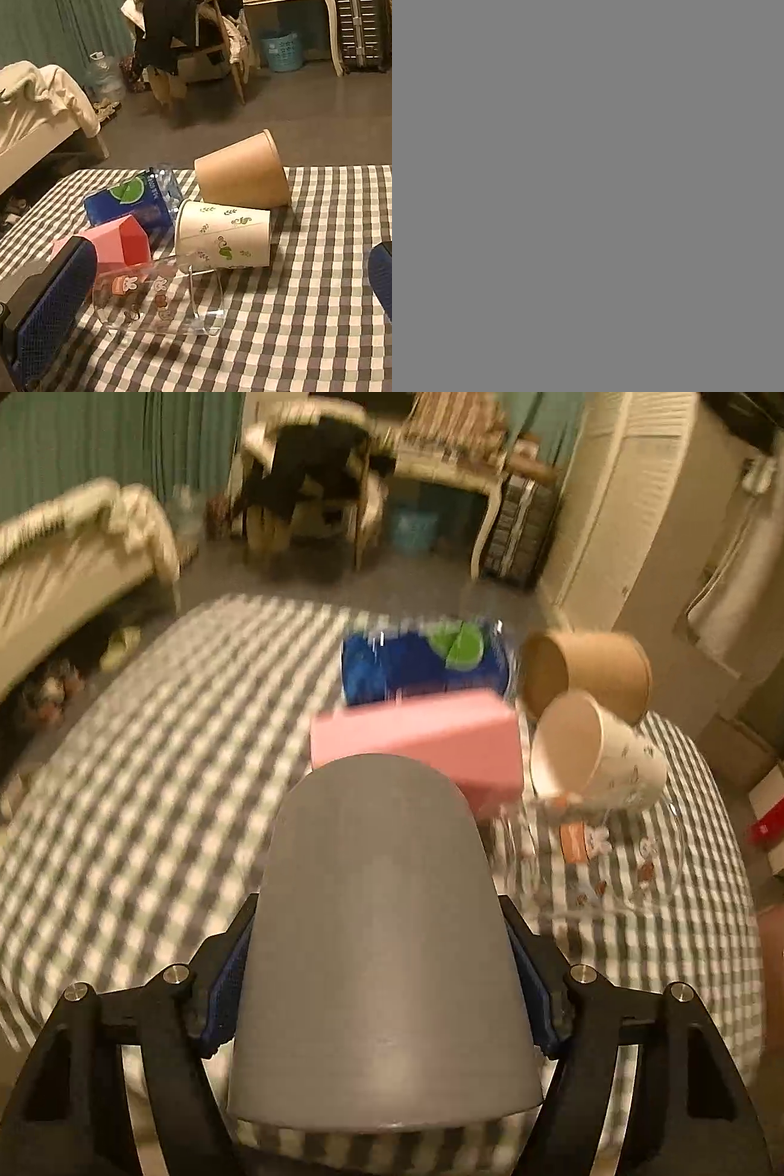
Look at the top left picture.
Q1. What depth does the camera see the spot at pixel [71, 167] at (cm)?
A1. 178.3

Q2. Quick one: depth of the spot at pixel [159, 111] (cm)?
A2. 226.8

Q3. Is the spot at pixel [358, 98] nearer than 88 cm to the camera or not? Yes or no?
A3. no

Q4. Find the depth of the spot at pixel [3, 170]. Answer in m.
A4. 1.254

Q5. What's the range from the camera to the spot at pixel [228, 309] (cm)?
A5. 27.9

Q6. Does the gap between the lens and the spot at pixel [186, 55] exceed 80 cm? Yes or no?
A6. yes

